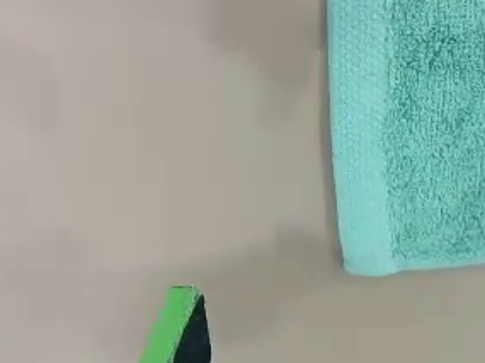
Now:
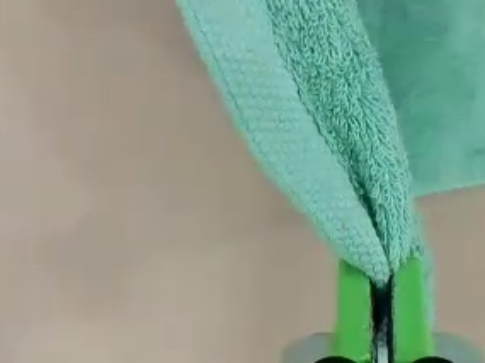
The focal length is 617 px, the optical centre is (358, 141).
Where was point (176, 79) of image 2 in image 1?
[222, 65]
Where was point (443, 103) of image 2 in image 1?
out of view
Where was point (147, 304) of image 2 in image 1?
[138, 354]
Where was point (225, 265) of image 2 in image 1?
[249, 317]
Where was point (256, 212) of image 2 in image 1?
[301, 255]
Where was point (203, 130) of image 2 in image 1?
[248, 140]
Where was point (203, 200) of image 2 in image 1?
[233, 232]
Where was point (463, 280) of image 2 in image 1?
out of view
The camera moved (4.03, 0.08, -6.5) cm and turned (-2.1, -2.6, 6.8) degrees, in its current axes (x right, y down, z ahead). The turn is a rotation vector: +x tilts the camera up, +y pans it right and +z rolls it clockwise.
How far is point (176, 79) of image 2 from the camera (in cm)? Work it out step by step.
In image 1: (222, 65)
Lens distortion: too large to triangulate
Depth ≈ 25.0 cm
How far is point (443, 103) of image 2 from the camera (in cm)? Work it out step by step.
In image 1: out of view, so can't triangulate
Depth ≈ 26.6 cm
